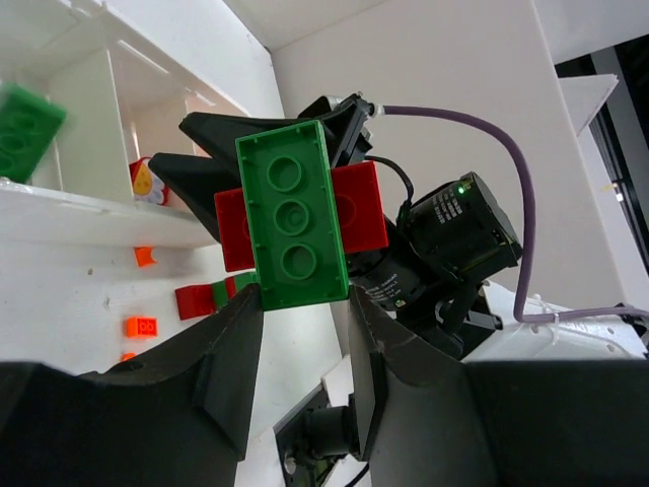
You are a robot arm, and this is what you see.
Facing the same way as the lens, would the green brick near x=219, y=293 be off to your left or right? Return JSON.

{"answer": "left"}

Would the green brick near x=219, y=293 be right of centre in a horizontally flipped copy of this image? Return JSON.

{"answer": "yes"}

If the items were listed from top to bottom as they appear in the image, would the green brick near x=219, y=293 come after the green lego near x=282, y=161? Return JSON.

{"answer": "yes"}

